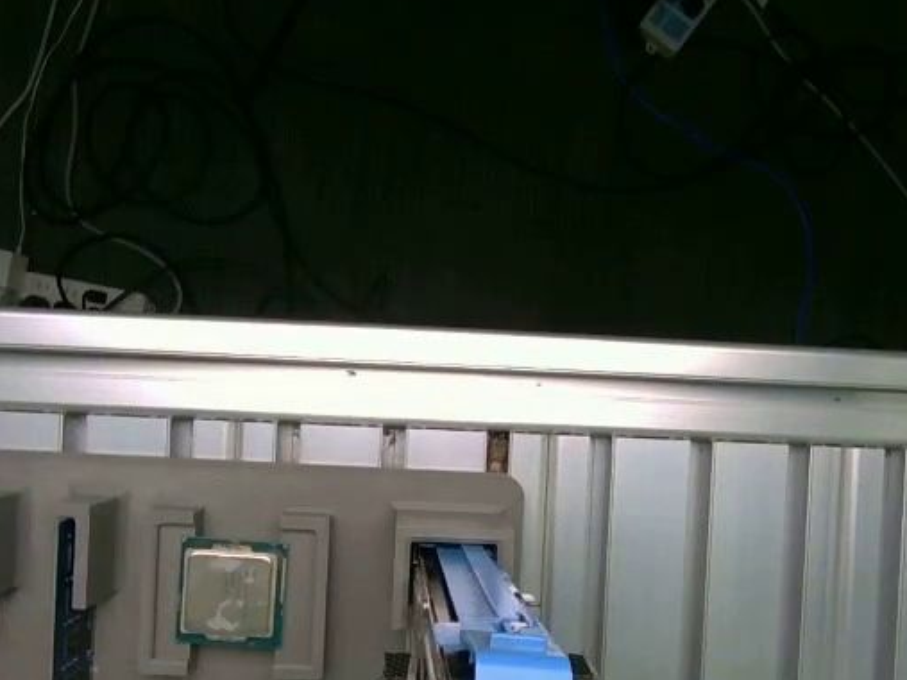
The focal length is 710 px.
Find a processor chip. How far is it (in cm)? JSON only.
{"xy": [229, 578], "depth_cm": 24.6}
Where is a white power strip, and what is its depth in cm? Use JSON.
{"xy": [15, 289], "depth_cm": 105.6}
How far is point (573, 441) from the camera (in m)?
0.273
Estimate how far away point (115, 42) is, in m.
1.071
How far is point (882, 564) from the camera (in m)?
0.280
